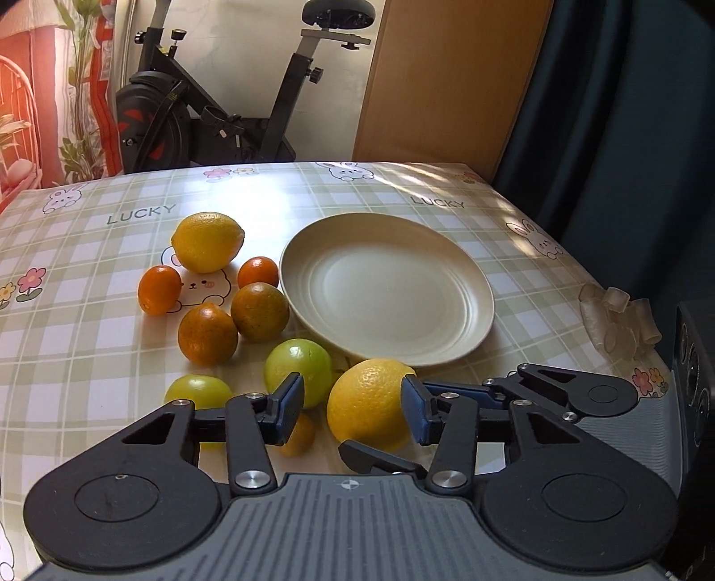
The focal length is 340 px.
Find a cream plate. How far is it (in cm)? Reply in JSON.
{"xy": [380, 285], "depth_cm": 30.6}
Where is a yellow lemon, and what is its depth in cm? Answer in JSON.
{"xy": [207, 241], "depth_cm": 25.5}
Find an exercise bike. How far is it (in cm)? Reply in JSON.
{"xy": [170, 124], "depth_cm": 91.4}
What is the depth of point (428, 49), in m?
0.481
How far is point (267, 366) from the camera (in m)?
0.198
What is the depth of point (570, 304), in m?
0.347
